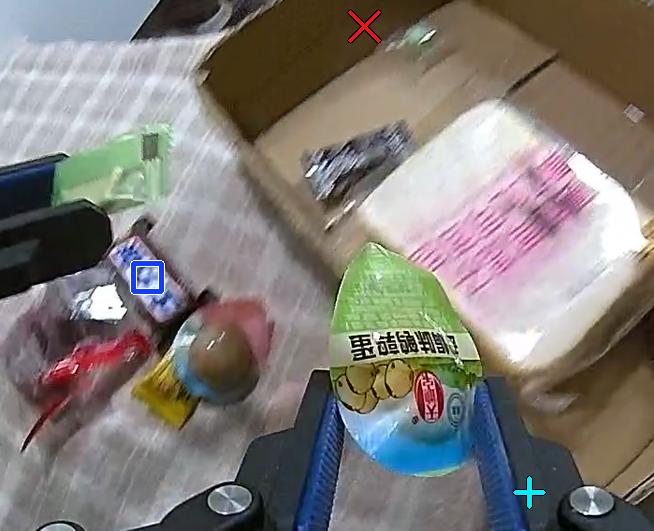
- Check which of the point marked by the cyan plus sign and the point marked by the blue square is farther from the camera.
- The point marked by the blue square
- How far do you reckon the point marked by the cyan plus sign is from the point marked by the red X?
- 10.6 inches
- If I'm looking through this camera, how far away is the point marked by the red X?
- 11.5 inches
